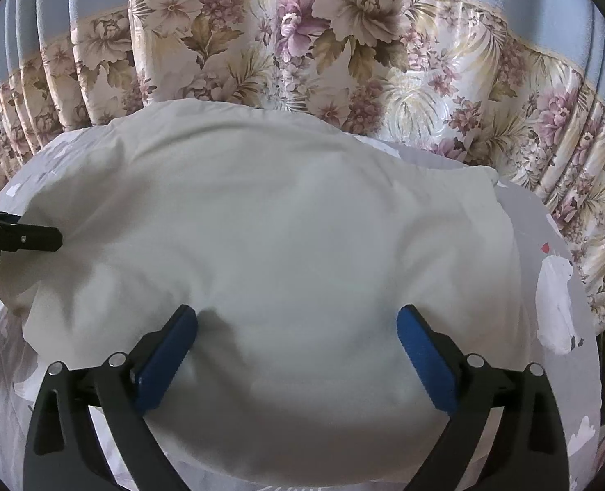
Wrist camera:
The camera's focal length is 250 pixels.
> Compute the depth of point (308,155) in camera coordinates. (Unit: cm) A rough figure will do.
17
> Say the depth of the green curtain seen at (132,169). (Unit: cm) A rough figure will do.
green curtain not visible
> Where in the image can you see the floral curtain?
(295,58)
